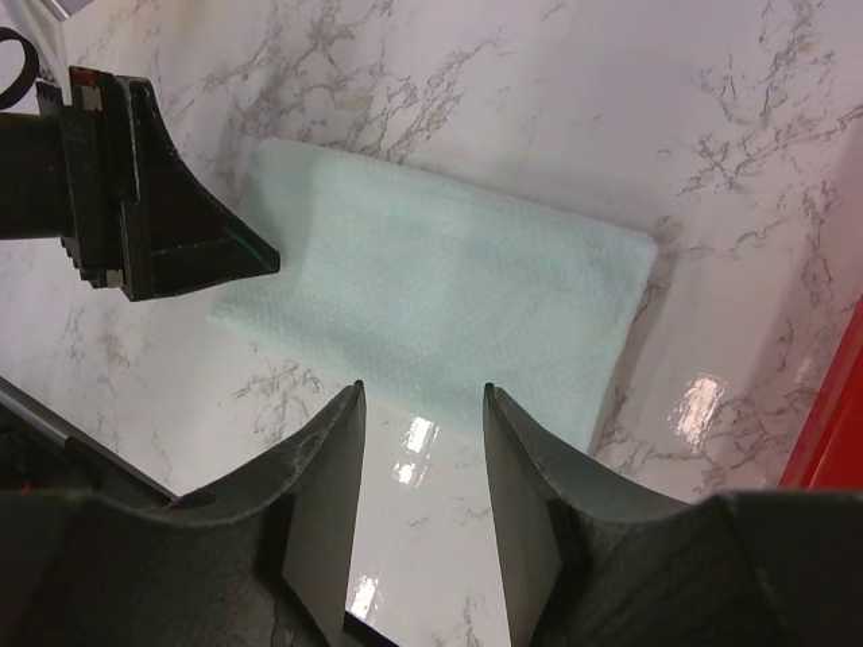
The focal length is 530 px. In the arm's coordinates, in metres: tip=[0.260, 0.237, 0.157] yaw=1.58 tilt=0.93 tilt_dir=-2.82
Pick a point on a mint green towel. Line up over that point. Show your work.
Mint green towel: pixel (424, 286)
Spot straight below the gripper: (527, 364)
Offset right in the image ≈ -0.060 m
Offset up in the image ≈ 0.044 m
Image right, in the arm's axes = (cos(yaw), sin(yaw)) = (cos(1.58), sin(1.58)) = (-0.009, 1.000)
Image up, in the arm's axes = (-sin(yaw), cos(yaw)) = (-1.000, -0.009)
Move = offset right × image right + offset up × image up = -0.060 × (-0.009, 1.000) + 0.044 × (-1.000, -0.009) = (-0.043, -0.060) m
Goal = tip + move = (0.260, 0.237) + (-0.043, -0.060) = (0.217, 0.177) m
Length of the move = √((-0.043)² + (-0.060)²) = 0.074 m
Lined up before moving (within 0.02 m)? 0.074 ≥ 0.02, so no
